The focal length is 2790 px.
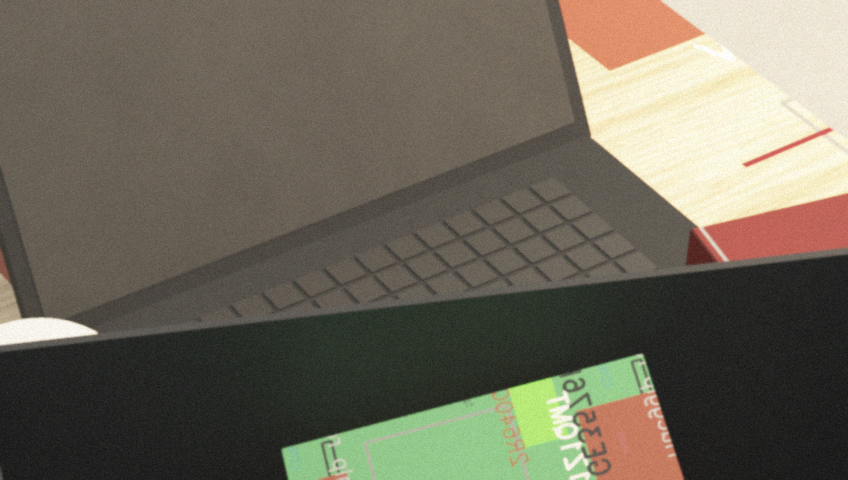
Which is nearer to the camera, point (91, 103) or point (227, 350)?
point (227, 350)

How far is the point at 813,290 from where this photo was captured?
3.787ft

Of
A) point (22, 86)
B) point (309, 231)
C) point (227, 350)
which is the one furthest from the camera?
point (309, 231)

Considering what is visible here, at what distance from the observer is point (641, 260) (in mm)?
1469

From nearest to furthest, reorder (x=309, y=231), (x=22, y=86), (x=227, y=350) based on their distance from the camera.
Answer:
(x=227, y=350), (x=22, y=86), (x=309, y=231)

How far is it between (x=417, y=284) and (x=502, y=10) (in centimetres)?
17.2

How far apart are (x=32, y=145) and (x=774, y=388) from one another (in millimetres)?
413

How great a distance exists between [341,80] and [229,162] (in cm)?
7.8

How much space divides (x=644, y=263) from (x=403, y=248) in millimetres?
127

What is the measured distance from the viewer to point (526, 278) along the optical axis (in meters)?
1.454

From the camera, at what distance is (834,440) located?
1213mm

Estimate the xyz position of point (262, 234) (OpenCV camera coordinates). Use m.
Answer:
(-0.084, -0.003, 1.456)

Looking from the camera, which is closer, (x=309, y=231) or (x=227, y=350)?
(x=227, y=350)

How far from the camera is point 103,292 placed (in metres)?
1.412

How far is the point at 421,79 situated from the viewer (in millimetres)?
1498

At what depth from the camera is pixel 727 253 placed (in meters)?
1.204

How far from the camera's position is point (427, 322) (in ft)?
3.665

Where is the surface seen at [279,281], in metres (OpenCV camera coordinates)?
(-0.075, 0.022, 1.445)

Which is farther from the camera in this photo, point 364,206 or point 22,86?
point 364,206

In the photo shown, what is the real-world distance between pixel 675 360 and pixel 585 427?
101mm

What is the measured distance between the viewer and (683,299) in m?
1.141

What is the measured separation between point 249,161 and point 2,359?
0.386 m

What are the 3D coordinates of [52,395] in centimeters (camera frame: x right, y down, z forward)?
(-14.6, 6.1, 109.7)
